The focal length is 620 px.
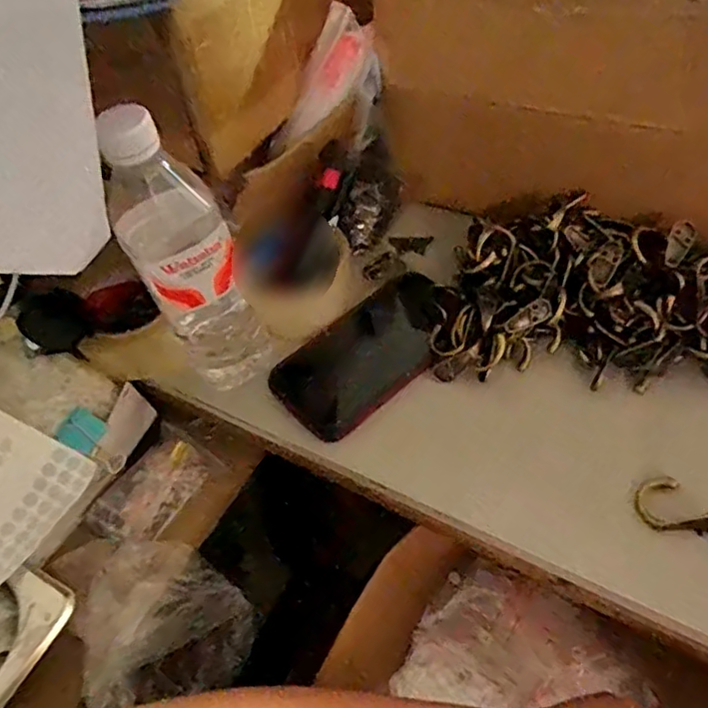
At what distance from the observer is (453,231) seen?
0.57 metres

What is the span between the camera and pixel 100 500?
517 millimetres

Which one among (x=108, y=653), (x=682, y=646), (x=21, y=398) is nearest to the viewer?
(x=682, y=646)

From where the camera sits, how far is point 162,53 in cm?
34.4

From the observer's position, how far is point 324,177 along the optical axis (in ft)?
1.56

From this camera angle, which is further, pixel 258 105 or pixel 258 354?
pixel 258 354

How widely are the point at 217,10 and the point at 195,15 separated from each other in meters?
0.02

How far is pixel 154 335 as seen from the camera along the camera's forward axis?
49.5 centimetres

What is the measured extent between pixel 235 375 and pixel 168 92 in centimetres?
21.5

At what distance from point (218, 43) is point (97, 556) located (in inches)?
14.98

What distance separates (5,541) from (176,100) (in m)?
0.32

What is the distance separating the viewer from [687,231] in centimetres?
45.4

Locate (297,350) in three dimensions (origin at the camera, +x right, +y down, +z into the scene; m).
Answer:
(-0.045, -0.003, 0.496)

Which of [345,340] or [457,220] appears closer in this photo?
[345,340]

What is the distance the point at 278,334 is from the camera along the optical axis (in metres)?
0.49

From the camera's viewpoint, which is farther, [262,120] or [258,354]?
[258,354]

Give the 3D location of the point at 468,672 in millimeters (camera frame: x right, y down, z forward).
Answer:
(91, 252, 488)

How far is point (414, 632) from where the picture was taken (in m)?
0.50

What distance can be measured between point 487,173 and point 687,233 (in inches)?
7.26

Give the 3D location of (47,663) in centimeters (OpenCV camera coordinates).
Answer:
(-22.6, 22.8, 46.2)

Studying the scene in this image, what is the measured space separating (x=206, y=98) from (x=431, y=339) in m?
0.23

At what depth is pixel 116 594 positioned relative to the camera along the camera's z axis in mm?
463

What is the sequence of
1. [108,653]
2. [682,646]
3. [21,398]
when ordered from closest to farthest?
1. [682,646]
2. [108,653]
3. [21,398]
